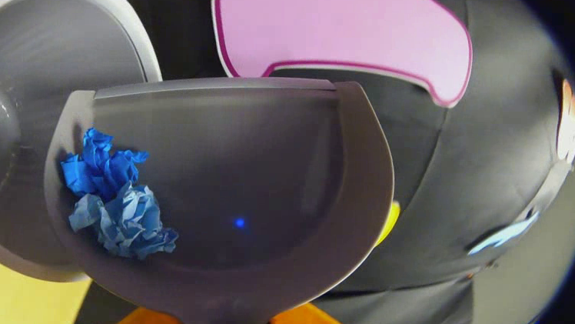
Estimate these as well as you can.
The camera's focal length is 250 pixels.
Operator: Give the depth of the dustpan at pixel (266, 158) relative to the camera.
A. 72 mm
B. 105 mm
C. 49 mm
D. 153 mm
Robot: D.
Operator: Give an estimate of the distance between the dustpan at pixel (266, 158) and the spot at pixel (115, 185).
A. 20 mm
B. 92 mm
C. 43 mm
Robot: B.
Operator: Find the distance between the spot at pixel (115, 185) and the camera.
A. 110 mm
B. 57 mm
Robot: A.
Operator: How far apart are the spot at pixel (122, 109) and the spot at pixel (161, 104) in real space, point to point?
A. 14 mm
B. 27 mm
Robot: B.
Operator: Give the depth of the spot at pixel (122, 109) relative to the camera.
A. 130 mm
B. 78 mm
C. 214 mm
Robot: A.
